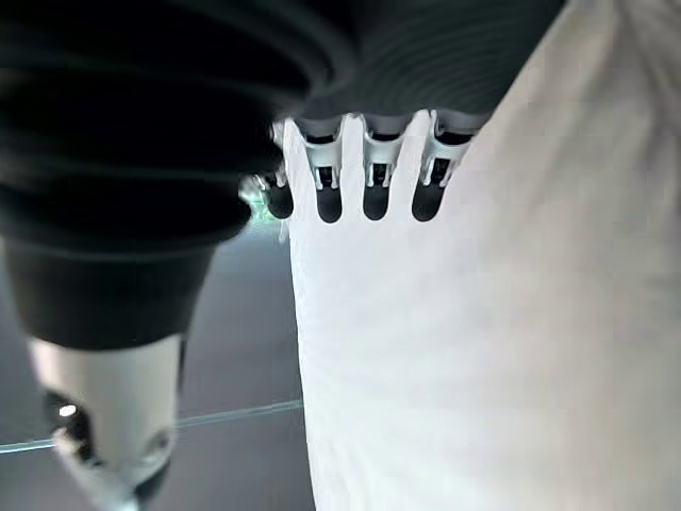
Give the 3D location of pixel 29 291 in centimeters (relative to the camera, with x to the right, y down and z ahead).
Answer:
(-5.5, 0.4, 6.3)

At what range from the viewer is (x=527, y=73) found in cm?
20.9

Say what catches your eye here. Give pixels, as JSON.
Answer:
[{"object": "cloth", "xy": [500, 341]}]

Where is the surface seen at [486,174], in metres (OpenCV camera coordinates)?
(0.119, -0.072, 0.247)

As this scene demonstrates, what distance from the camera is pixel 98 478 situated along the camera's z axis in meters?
0.088

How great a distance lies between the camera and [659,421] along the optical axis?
171 millimetres

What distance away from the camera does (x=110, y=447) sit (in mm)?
84

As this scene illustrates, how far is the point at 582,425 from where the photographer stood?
0.205 meters

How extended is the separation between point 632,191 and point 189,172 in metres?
0.221

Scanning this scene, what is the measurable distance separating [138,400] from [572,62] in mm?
257

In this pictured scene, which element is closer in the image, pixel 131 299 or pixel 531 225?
pixel 131 299

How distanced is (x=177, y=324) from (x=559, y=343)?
22.8 cm

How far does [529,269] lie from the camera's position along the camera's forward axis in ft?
0.743

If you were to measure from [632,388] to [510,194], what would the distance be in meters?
0.133

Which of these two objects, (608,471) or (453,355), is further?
(453,355)

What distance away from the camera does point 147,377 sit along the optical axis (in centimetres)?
8.1

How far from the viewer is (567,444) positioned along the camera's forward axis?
21.2cm

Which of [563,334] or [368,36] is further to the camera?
[563,334]
